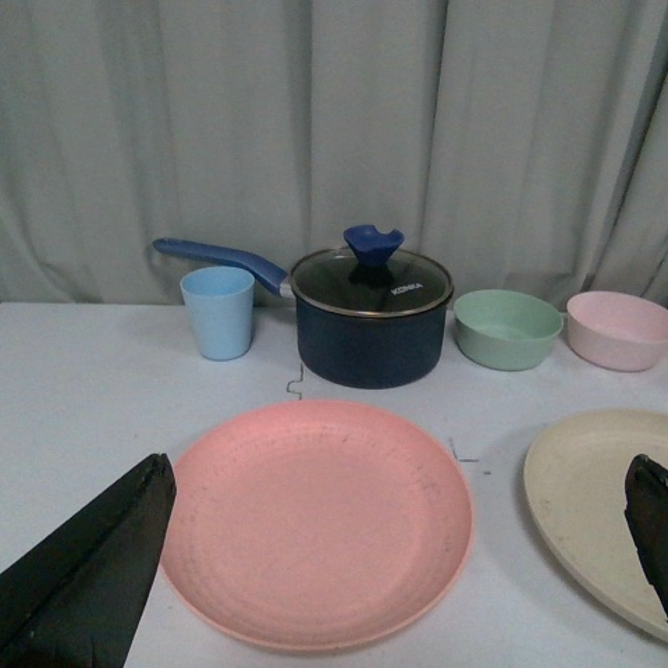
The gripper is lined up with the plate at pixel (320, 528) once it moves 0.8 in left and 10.1 in down.
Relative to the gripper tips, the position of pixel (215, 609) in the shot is lower.
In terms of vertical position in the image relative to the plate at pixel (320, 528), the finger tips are further up.
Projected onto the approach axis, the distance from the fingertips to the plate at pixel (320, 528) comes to 8.3 in.
